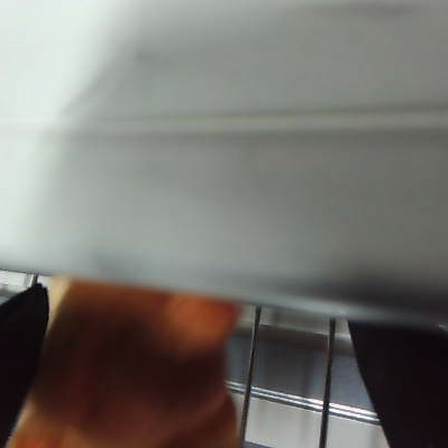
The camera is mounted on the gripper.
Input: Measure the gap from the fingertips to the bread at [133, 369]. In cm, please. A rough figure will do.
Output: 2 centimeters
